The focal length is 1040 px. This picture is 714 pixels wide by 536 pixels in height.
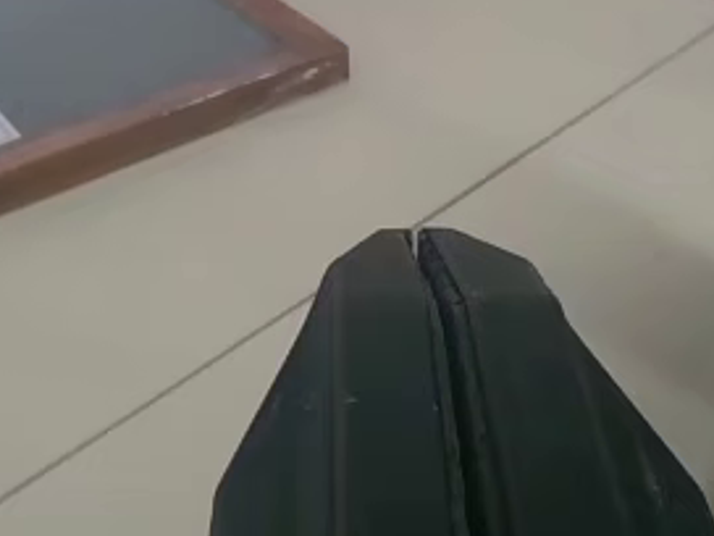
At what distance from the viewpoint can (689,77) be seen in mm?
398

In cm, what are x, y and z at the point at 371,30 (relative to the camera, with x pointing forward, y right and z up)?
(43.3, 0.6, 10.0)

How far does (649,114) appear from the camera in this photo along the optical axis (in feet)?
1.242

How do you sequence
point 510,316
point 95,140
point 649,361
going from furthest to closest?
point 95,140 > point 649,361 > point 510,316

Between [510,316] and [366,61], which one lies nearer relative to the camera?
[510,316]

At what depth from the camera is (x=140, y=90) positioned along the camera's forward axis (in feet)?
1.243

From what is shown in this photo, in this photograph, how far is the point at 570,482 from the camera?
6.4cm

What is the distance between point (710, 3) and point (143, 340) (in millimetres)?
291

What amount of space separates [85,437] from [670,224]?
18.6 centimetres

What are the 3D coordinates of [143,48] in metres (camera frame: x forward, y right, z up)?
(0.402, -0.085, 0.086)

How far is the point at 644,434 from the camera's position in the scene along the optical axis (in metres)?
0.069

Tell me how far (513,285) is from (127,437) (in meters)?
0.207

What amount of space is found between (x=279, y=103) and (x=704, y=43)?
0.174m

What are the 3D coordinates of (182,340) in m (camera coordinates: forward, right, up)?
(0.295, -0.050, -0.020)

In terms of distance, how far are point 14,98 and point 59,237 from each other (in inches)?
2.97

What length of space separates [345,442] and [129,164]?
0.311 meters

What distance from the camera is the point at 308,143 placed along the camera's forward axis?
36.9cm

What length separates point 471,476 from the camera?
2.54 inches

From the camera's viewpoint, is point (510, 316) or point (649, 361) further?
point (649, 361)

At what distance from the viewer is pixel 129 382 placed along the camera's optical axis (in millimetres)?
283

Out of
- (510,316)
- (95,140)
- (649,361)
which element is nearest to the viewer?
(510,316)

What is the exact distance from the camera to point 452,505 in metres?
0.063
